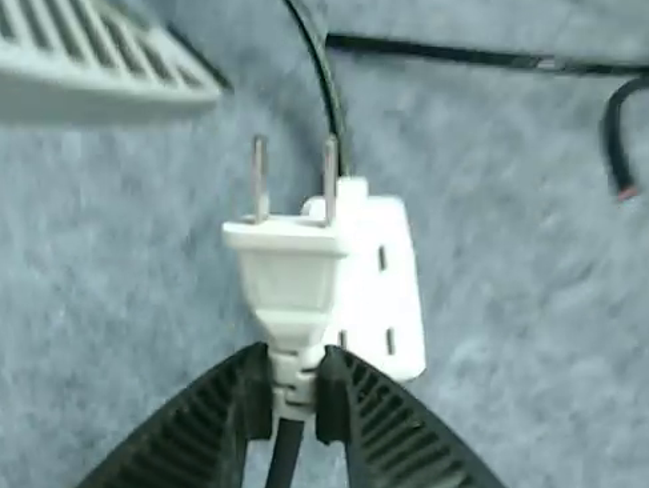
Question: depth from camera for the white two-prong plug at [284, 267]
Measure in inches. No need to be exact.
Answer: 5 in

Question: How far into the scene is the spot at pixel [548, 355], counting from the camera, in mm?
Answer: 183 mm

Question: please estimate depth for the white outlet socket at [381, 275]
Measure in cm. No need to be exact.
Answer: 16 cm

